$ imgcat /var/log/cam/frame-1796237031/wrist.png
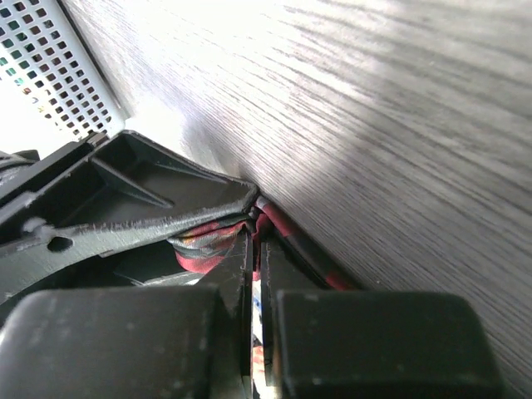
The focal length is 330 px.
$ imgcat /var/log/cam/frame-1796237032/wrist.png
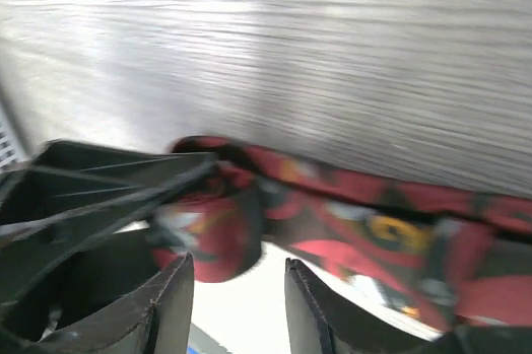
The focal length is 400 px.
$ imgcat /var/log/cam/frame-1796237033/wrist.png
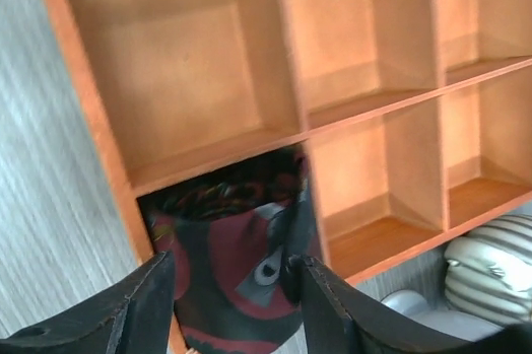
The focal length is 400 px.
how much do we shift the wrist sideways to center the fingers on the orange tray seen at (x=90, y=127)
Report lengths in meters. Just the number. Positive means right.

-0.054

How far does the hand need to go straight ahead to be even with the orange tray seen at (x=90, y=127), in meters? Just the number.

0.038

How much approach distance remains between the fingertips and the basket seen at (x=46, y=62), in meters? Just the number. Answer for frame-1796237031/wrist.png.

0.231

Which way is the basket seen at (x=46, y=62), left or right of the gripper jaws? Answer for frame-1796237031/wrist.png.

left

